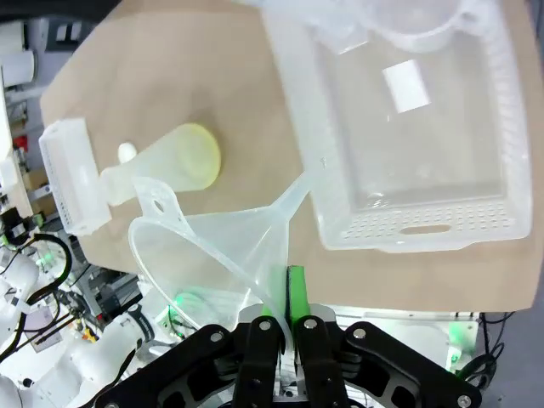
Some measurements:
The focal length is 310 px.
Prompt: Estimate the camera's range to point (70, 274).
Response: 1.564 m

Prompt: Check if point (377, 144) is closer to camera than point (468, 218).
Response: no

Prompt: Taking depth into account, what's the distance between point (377, 144) and point (201, 72)?
Response: 0.275 m

